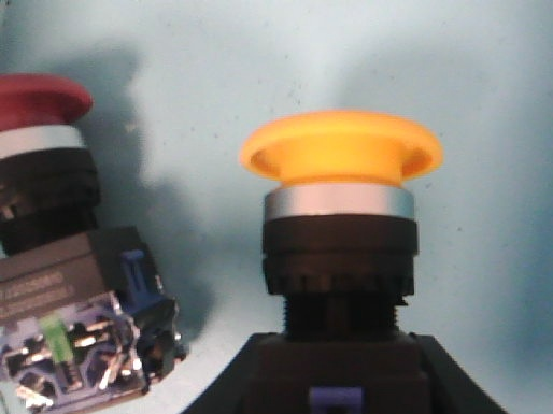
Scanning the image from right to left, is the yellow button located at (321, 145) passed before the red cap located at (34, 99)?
Yes.
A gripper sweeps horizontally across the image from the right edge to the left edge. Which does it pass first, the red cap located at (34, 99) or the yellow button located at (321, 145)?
The yellow button.
